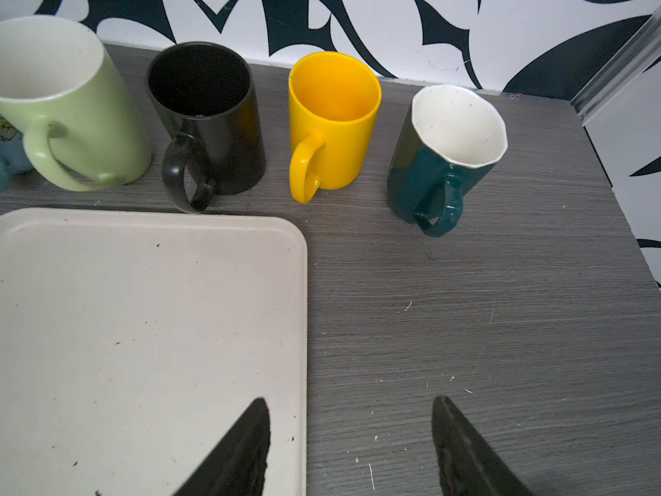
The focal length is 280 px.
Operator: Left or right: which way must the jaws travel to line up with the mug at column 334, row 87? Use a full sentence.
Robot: Measured against the claw, the mug at column 334, row 87 lies left.
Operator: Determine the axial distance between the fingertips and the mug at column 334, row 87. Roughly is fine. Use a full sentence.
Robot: Projected onto the approach axis, the distance from the fingertips to the mug at column 334, row 87 comes to 0.25 m.
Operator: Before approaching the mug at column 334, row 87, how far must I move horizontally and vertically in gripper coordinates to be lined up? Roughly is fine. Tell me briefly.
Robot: Go 0.01 m to the left and 0.10 m up.
